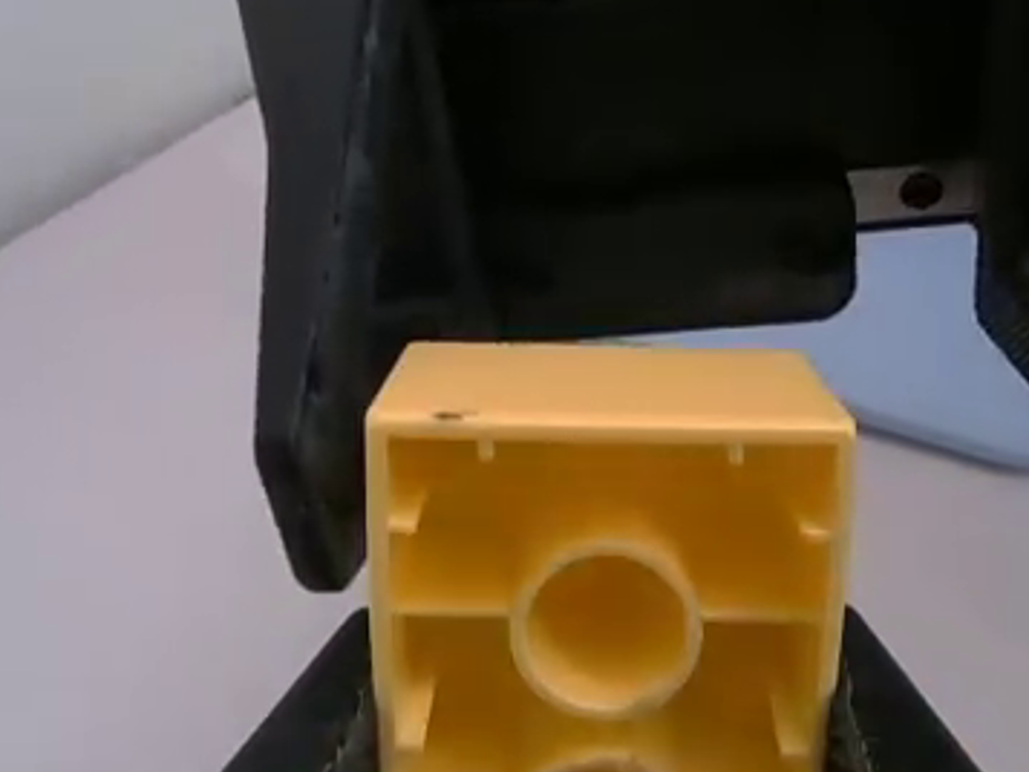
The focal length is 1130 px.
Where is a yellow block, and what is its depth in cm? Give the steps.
Position in the image: (612, 528)
Endpoints: (373, 646), (837, 646)
Apparent size = 837 - 373 = 464 px
Actual size ≈ 3.1 cm
Depth = focal length * actual size / apparent size = 1130 * 3.1 / 464 = 7.5 cm
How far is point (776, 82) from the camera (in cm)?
14.2
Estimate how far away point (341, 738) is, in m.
0.07
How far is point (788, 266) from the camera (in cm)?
15.3
